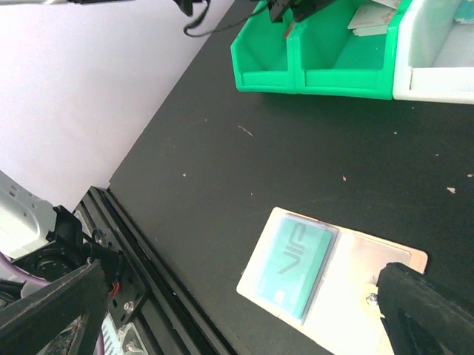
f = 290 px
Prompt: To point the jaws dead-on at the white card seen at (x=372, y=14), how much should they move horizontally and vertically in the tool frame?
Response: 16.8 centimetres to the right; 10.0 centimetres up

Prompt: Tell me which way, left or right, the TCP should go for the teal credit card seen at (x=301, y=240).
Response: Right

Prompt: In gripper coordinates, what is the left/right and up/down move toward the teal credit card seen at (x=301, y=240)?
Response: 6.3 centimetres to the right; 11.4 centimetres down

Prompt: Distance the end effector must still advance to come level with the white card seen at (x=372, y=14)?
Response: 35.4 centimetres

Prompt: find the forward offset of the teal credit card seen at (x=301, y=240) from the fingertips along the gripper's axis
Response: 16.7 centimetres

